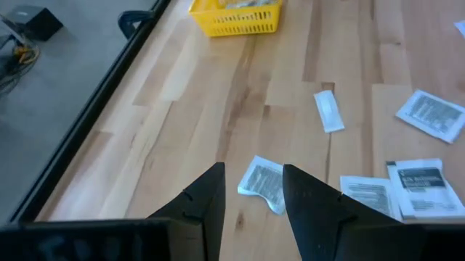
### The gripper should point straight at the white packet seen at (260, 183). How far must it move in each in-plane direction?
1.8 cm right; 8.9 cm down.

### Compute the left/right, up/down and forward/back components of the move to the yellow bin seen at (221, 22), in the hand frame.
3.2 cm left; 9.5 cm up; 32.8 cm forward.

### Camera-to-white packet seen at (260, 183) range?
Around 26.3 cm.

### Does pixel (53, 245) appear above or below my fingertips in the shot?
Below.

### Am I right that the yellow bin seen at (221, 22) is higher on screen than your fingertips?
Yes.

